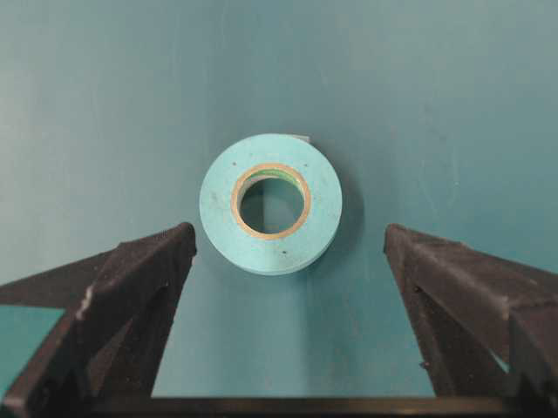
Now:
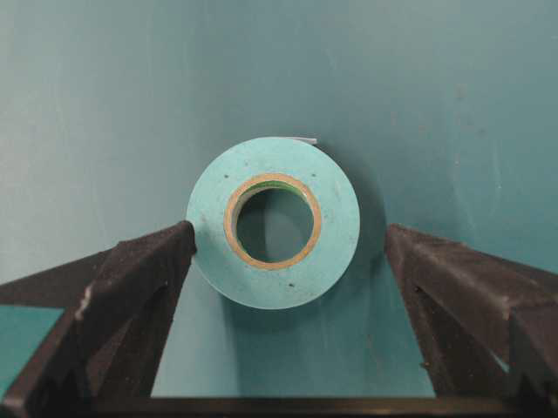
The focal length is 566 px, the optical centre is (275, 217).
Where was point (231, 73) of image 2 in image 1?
[240, 83]
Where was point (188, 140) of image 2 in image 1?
[203, 135]
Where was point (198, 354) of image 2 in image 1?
[204, 311]
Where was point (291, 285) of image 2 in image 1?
[284, 252]
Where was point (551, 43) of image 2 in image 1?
[501, 69]
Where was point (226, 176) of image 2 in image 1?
[234, 164]
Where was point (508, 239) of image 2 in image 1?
[463, 224]
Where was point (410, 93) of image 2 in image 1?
[386, 104]
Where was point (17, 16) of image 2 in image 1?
[64, 29]
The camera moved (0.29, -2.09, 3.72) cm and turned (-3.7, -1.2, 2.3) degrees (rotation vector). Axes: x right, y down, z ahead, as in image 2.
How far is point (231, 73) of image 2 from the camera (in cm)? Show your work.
Same point in image 1: (240, 83)
Lens distortion: small
Corrected for the turn = (240, 83) rotated by (3.7, 1.2, -2.3) degrees = (245, 45)
Parallax in y = 45 - 73 = -28 px
Pixels from centre = 45 - 217 = -172 px
Depth = (focal length × move down - pixels from centre × move ahead) / parallax = (566 × (-2.09) - (-172) × 3.72) / (-28) = (-1182.94 - (-639.84)) / (-28) = -543.1 / (-28) = 19.4 cm
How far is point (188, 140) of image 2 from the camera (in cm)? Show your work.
Same point in image 1: (203, 135)
Lens distortion: small
Corrected for the turn = (203, 135) rotated by (3.7, 1.2, -2.3) degrees = (210, 100)
Parallax in y = 100 - 140 = -40 px
Pixels from centre = 100 - 217 = -117 px
Depth = (focal length × move down - pixels from centre × move ahead) / parallax = (566 × (-2.09) - (-117) × 3.72) / (-40) = (-1182.94 - (-435.24)) / (-40) = -747.7 / (-40) = 18.7 cm
